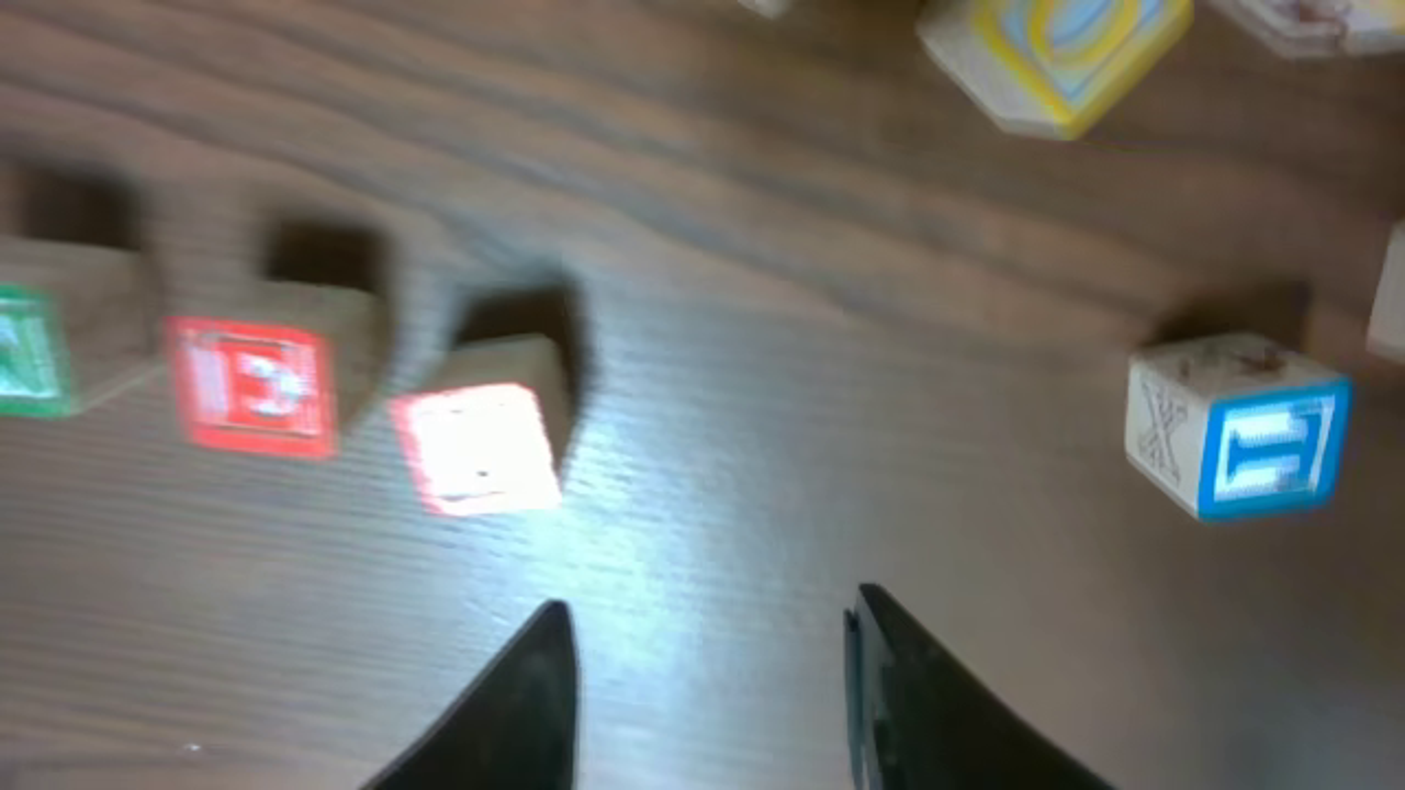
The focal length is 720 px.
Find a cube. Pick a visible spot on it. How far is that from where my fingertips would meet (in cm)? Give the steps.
Where the fingertips would meet: at (693, 653), depth ≈ 9.5 cm
Cube: at (1237, 407), depth ≈ 15.2 cm
Ahead = object depth − fingertip depth = 15.2 − 9.5 = 5.7 cm
Right of the fingertips ≈ 11.7 cm
Down from the fingertips ≈ -3.2 cm
Total distance = √(ahead² + right² + down²) = √(5.7² + 11.7² + (-3.2)²) = 13.4 cm
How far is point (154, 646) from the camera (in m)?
0.22
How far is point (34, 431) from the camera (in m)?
0.19
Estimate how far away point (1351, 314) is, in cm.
17.5
